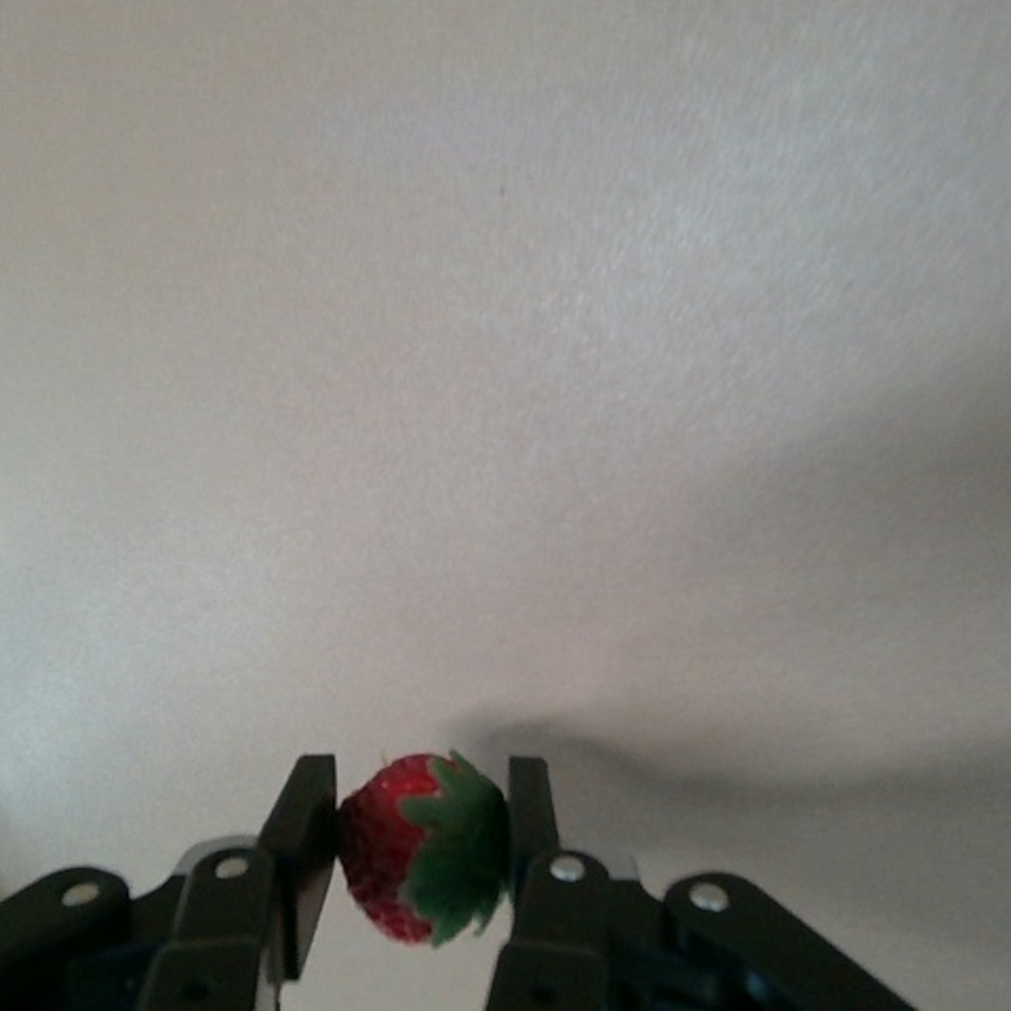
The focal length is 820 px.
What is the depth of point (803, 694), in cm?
14.2
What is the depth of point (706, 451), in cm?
14.3
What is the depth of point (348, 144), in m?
0.17
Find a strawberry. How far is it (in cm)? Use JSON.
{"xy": [424, 841], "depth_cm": 13.5}
